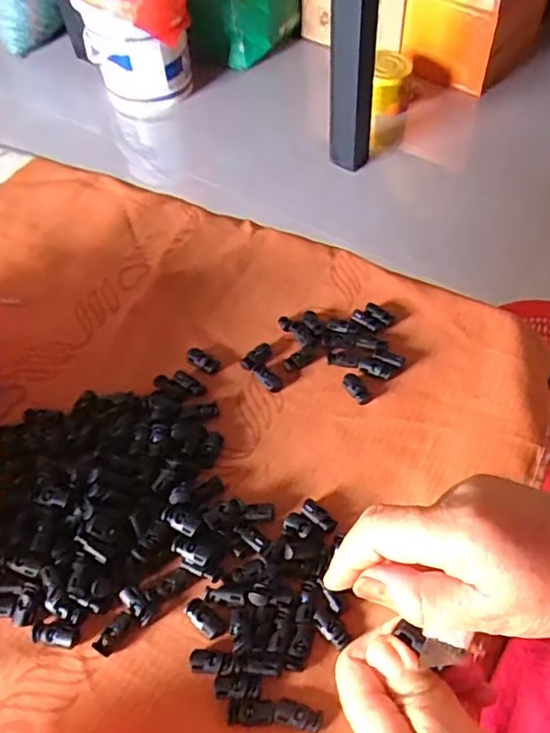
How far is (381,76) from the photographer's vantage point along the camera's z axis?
1607 millimetres

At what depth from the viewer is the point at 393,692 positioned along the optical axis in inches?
9.32

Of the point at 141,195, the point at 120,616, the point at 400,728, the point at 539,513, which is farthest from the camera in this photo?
the point at 141,195

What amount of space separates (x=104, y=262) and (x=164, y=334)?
4.82 inches

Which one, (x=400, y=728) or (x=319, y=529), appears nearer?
(x=400, y=728)

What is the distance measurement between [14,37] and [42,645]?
1.861 metres

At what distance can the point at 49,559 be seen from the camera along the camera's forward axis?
377 mm

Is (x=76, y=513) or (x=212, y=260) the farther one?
(x=212, y=260)

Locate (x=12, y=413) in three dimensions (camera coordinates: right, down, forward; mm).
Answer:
(-199, 39, 477)

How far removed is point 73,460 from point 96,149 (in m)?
1.608

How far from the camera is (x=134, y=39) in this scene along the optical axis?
1.530 meters

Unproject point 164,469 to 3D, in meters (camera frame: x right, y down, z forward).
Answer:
(-0.075, 0.073, 0.411)

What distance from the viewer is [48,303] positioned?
558mm

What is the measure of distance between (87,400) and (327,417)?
0.184 m

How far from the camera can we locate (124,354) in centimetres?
49.8

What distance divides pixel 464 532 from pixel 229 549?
0.194 m

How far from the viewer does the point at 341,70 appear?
1352 millimetres

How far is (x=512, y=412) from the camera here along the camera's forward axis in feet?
1.407

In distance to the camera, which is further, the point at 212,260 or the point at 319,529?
the point at 212,260

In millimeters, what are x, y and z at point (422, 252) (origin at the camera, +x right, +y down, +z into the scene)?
(446, -333, 1762)

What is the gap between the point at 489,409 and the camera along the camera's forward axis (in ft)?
1.438

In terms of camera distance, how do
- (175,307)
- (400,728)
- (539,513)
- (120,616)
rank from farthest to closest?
(175,307)
(120,616)
(539,513)
(400,728)

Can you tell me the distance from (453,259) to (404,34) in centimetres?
63.4
